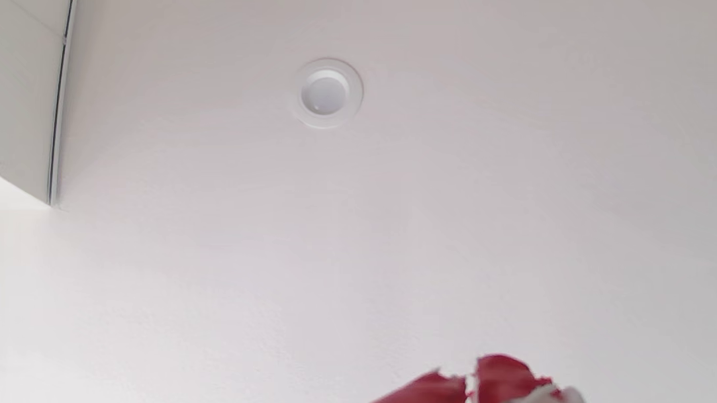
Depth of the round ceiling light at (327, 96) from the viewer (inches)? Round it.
22

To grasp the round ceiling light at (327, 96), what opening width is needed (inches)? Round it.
2

